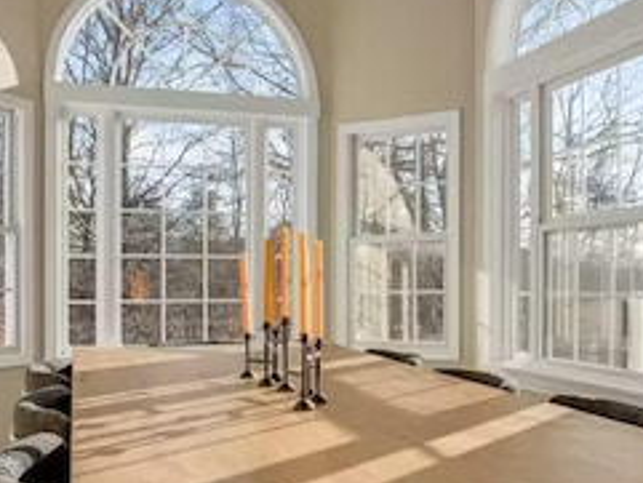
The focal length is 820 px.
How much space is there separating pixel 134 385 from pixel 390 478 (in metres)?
1.32

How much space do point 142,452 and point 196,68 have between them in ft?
13.5

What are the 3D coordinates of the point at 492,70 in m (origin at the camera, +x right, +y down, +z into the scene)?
(1.00, -0.99, 4.82)

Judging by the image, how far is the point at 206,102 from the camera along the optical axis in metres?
5.31

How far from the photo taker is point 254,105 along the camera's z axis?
213 inches

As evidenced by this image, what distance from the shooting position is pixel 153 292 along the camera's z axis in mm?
5245

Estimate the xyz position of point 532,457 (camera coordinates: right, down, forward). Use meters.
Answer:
(0.40, 0.41, 1.51)

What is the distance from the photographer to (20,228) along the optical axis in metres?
4.80

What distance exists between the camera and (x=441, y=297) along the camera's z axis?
5182 millimetres

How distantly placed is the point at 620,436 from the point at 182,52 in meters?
4.27

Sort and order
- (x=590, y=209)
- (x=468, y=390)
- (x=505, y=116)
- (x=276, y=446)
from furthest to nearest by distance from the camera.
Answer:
(x=505, y=116) → (x=590, y=209) → (x=468, y=390) → (x=276, y=446)

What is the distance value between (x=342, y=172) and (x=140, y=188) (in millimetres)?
1331

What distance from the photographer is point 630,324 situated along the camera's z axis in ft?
11.9

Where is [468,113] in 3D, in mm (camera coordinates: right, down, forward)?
(905, -775, 5060)

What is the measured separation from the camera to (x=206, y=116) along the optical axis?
5340 millimetres

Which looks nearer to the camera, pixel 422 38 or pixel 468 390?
pixel 468 390

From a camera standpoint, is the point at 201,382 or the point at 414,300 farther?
the point at 414,300

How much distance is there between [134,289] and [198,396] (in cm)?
307

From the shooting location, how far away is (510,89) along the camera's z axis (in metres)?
4.65

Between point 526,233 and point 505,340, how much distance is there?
0.64m

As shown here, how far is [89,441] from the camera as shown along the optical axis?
1672mm

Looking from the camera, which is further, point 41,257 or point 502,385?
point 41,257

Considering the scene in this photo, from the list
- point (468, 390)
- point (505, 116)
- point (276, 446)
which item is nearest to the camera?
point (276, 446)
